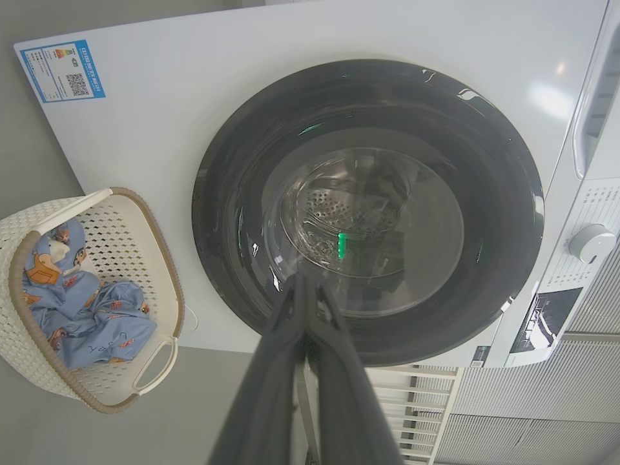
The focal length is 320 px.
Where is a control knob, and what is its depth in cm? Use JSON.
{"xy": [591, 242], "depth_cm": 39.5}
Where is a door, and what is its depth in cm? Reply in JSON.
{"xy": [366, 213], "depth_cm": 48.1}
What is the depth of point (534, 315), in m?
0.491
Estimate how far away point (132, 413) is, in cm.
61.0
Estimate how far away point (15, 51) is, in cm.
38.5
